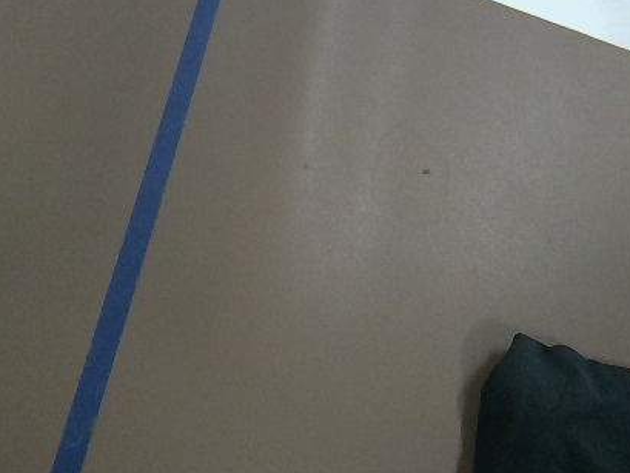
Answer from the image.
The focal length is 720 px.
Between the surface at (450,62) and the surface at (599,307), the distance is 14.6 cm.
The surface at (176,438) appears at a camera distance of 27.6 cm.
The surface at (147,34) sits 33.2 cm from the camera.
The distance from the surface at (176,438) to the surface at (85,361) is 4.5 cm.
